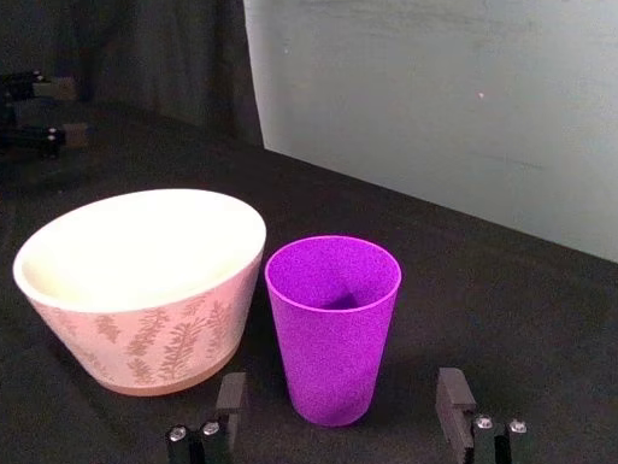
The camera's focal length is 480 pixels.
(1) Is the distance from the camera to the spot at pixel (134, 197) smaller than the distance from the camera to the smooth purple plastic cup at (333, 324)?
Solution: No.
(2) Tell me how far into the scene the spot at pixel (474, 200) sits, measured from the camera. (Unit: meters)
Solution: That's 0.769 meters.
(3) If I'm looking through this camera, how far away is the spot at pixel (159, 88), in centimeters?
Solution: Its depth is about 91.9 centimeters.
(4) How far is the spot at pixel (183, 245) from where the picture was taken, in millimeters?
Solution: It's roughly 330 millimeters from the lens.
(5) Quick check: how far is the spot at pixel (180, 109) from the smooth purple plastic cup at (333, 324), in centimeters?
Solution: About 83.6 centimeters.
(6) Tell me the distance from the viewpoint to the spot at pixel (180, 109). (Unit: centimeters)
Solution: Its depth is about 94.4 centimeters.
